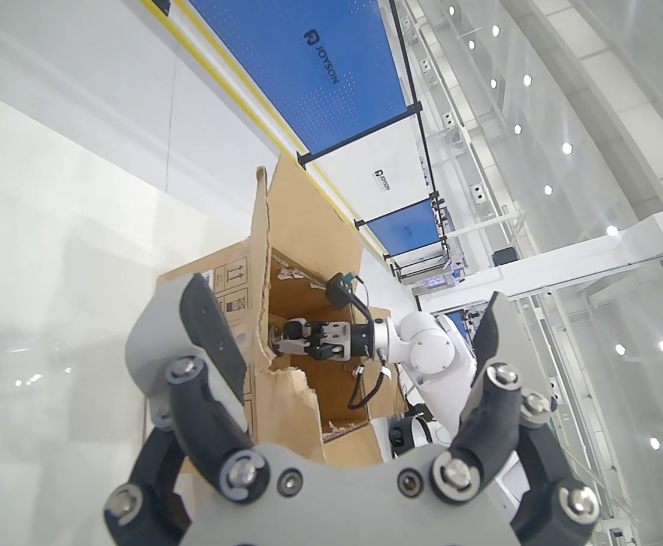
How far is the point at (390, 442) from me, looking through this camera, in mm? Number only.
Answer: 2655
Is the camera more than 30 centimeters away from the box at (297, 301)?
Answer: yes
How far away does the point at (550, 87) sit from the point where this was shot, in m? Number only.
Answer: 6.591
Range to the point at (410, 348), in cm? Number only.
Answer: 44.5
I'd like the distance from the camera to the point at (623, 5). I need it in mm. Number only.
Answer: 4660
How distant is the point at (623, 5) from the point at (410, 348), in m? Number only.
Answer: 9.056
